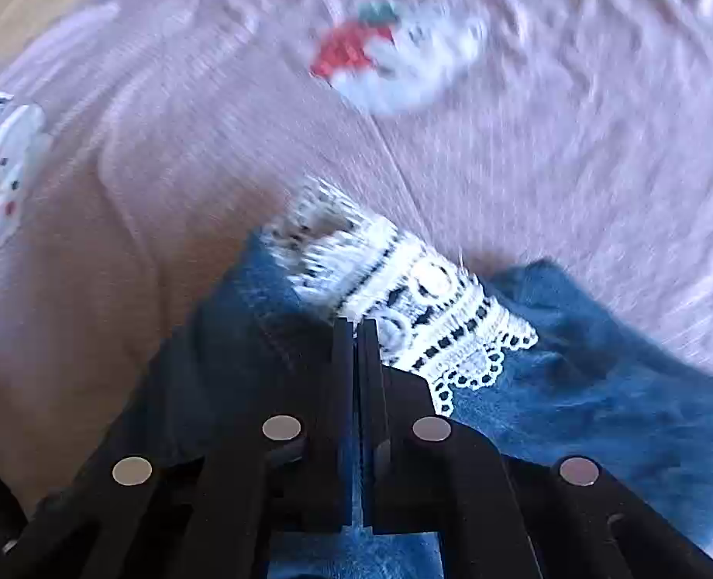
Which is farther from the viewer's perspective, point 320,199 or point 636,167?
point 636,167

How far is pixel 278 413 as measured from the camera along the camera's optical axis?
0.279 ft

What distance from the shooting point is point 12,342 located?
0.22 metres

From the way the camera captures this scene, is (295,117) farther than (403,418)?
Yes

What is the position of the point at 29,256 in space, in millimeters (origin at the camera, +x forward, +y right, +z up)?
(232, -192, 12)

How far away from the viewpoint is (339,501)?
0.233 ft

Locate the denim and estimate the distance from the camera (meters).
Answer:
(614, 403), 0.123 meters

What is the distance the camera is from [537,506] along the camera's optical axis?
0.233 ft

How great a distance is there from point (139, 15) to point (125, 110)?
11.4 centimetres

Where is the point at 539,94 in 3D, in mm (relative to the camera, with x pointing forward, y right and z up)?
(204, 90, 91)

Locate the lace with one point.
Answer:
[421, 302]

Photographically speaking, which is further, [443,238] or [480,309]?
[443,238]

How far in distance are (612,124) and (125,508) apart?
23.1 cm

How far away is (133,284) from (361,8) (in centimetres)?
20.4

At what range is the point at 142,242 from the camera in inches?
8.23

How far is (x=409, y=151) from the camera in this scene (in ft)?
0.67

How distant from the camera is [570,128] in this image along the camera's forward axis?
195 millimetres

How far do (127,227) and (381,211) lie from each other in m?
0.13

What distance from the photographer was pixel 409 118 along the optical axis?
212 mm
